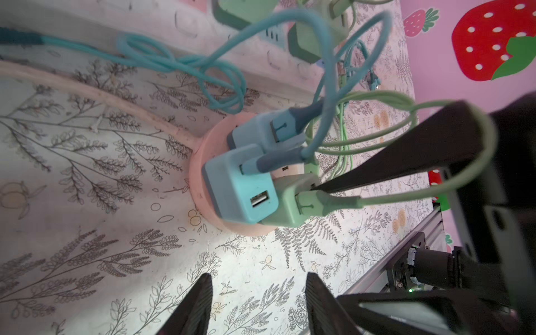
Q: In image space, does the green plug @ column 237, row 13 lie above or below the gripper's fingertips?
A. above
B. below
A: A
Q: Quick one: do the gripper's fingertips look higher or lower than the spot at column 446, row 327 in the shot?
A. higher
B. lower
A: A
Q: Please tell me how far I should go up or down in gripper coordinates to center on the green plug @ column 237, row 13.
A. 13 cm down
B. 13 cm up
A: B
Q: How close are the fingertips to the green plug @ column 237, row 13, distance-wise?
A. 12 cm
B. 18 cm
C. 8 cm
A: B
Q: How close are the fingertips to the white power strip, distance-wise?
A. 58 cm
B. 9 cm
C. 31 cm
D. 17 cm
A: D
